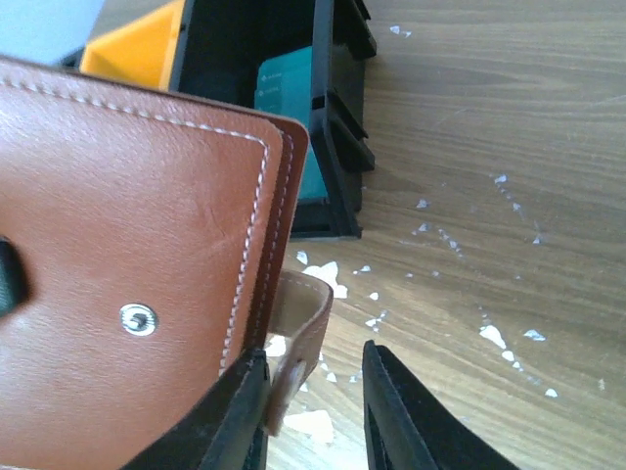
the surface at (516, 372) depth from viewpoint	7.4 inches
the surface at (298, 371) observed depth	3.7 inches
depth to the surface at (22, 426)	3.8 inches
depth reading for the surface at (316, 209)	8.6 inches
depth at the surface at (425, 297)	8.6 inches
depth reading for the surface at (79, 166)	3.1 inches
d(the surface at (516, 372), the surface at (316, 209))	5.2 inches
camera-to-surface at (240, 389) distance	2.8 inches
